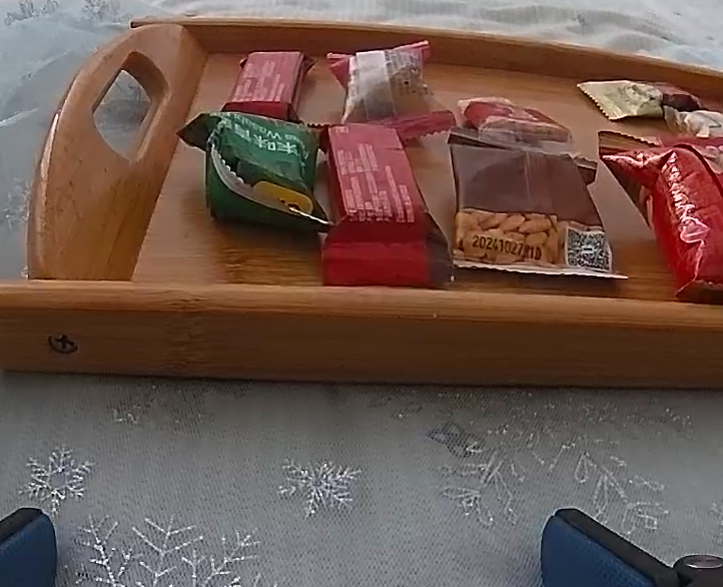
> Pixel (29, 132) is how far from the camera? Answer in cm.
28.5 cm
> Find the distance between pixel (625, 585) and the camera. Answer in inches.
4.1 in
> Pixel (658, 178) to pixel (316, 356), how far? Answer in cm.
13.4 cm
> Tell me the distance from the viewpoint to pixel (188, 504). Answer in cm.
15.3 cm
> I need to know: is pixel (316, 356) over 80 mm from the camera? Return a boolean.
True
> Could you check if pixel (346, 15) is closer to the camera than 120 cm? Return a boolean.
True
